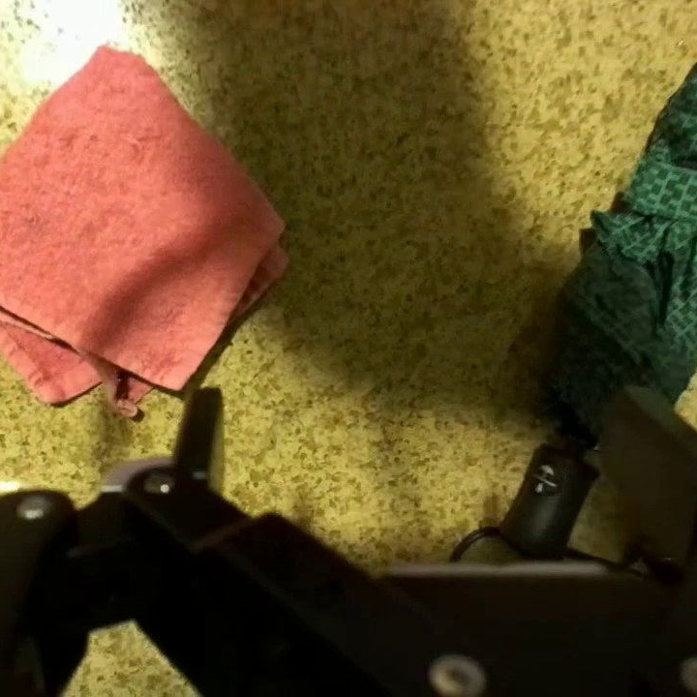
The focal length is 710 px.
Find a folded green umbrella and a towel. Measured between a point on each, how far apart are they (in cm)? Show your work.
Folded green umbrella: at (689, 223), depth: about 35.1 cm
Towel: at (109, 227), depth: about 34.5 cm
Offset across the image: about 28.5 cm
Depth offset = 35.1 - 34.5 = 0.6 cm
Total distance = sqrt(offset across the image^2 + depth offset^2) = sqrt(28.5^2 + 0.6^2) = 28.5 cm
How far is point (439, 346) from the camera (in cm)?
40.3
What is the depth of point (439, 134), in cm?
38.4
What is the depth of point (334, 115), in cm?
37.7
